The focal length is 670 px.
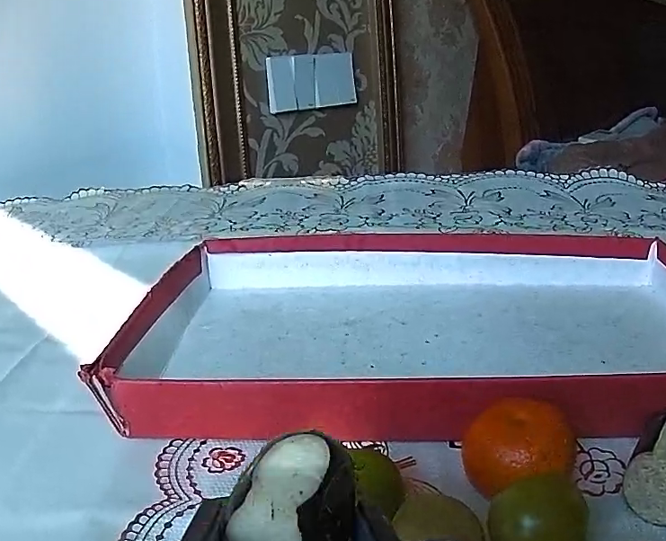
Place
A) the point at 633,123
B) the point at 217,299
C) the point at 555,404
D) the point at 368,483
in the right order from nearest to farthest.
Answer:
the point at 368,483, the point at 555,404, the point at 217,299, the point at 633,123

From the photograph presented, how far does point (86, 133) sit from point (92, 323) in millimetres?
586

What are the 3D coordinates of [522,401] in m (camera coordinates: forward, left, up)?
(0.247, -0.073, -0.049)

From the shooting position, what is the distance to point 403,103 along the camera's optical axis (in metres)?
1.279

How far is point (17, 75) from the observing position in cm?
82.7

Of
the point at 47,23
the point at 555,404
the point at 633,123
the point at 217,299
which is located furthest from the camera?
the point at 633,123

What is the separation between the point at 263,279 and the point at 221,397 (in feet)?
0.585

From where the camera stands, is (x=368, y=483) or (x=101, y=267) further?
(x=101, y=267)

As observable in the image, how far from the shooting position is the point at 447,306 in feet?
1.328

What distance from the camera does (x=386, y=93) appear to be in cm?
118.0

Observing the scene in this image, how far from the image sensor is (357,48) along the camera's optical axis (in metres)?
1.115

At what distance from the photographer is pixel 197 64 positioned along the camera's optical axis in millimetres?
912

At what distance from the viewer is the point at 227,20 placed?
934 millimetres

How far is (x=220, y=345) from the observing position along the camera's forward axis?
36.7cm

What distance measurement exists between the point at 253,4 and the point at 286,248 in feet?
2.177

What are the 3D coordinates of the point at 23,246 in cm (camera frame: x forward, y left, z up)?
(58.8, 28.9, 2.8)

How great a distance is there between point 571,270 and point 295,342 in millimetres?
191

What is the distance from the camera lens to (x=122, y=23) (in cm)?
89.2

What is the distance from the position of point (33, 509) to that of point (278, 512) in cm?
16.0

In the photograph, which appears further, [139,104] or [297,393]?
[139,104]

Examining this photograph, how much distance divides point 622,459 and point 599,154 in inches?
43.90

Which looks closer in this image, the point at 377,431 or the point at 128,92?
the point at 377,431

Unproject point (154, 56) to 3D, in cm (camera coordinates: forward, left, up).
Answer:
(93.0, 25.5, 32.0)
